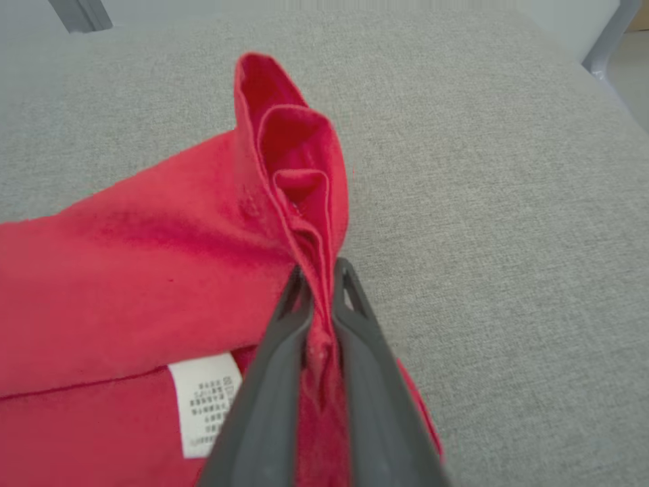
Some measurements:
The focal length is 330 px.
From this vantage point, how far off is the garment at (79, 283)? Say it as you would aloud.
fourteen centimetres
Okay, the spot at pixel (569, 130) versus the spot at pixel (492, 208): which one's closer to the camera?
the spot at pixel (492, 208)
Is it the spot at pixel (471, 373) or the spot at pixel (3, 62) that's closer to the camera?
the spot at pixel (471, 373)
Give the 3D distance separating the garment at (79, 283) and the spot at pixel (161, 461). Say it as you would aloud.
eight centimetres
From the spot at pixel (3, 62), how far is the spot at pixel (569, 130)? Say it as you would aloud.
forty-two centimetres
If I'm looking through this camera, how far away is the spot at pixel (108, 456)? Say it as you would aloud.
twelve centimetres
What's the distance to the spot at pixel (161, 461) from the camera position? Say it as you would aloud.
twelve centimetres
